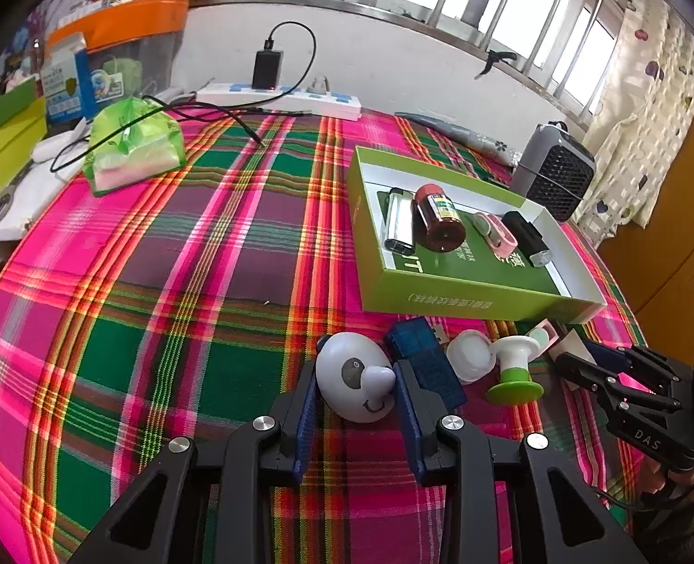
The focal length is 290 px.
[request] How far away from the viewer does the spot at pixel (x=322, y=245) sit? Round it.
[reply] Approximately 7 inches
[request] Range to the spot at pixel (x=211, y=139)? Round it.
[reply] Approximately 10 inches
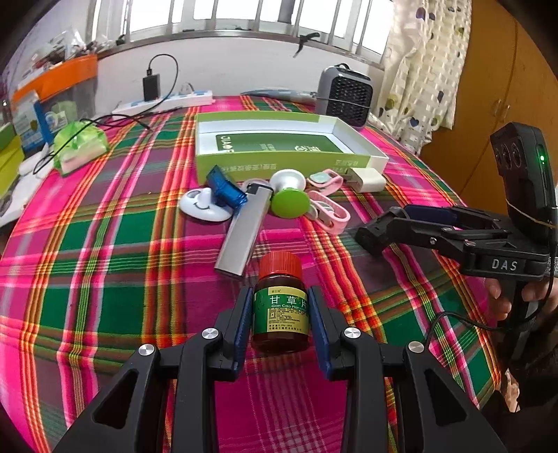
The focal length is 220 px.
[request] How far away from the viewer does the spot at pixel (x=142, y=146) sit? Round it.
[reply] Approximately 10 inches
[request] Range to the spot at pixel (x=424, y=321)? Round it.
[reply] Approximately 5 inches
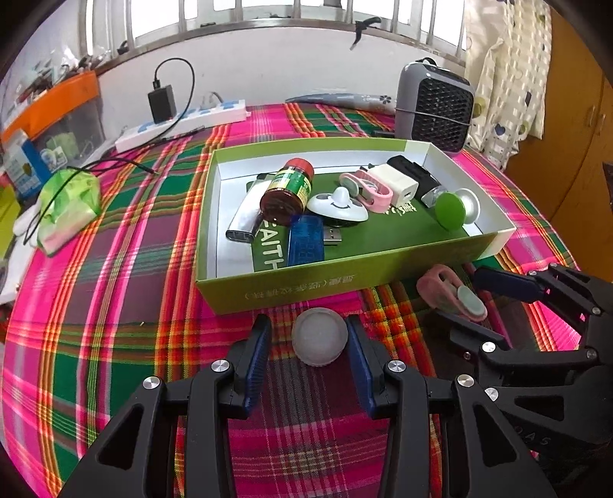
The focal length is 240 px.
[request] How far away from the viewer does the spot at pixel (x=343, y=336) sit? Round it.
[reply] Approximately 4 inches
[request] Range to the spot at pixel (x=112, y=325)? Round it.
[reply] Approximately 5 inches
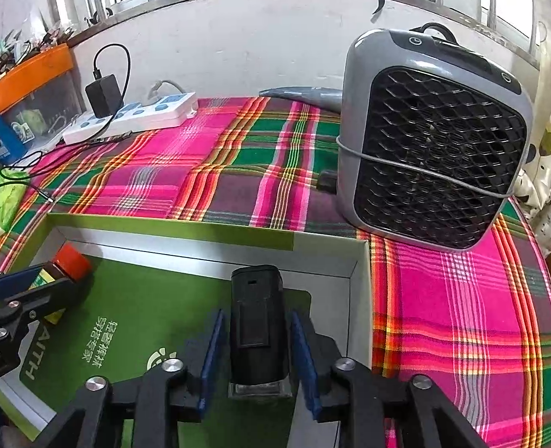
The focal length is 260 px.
[request] How far away from the viewer does the spot at pixel (x=470, y=242) sit? Round it.
[reply] Approximately 5 inches
[request] Range to the spot at pixel (x=408, y=256)? Round it.
[reply] Approximately 6 inches
